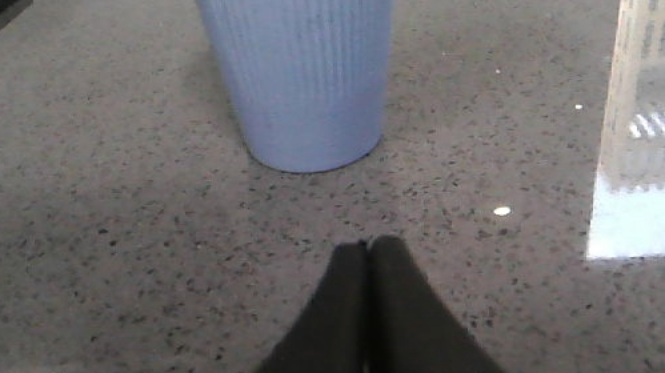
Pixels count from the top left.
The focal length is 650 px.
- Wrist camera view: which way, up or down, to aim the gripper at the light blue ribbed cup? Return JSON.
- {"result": "up"}
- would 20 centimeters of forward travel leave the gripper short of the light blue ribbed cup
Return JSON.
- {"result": false}
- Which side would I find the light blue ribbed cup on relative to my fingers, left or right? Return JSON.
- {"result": "left"}
